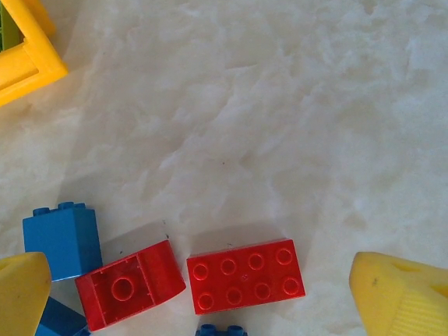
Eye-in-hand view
If the camera rolled a full turn around its lens axis, which side of the image would the red curved lego at x=129, y=284 be on, left or right?
Answer:
left
Which side of the red curved lego at x=129, y=284, left or right in the image, would need padding to protect it from a sideways knock against the red eight-stud lego at x=245, y=276?
Answer:
right
If the image gets a direction arrow showing which way the blue lego at x=62, y=238 must move to reach the gripper, does it point right or left?
Answer:
right
To switch this shot from landscape to portrait, suppose you rotate it a quarter turn to the right, clockwise. Would the blue lego at x=62, y=238 then sit above or below the red eight-stud lego at x=245, y=276?
Answer:
above
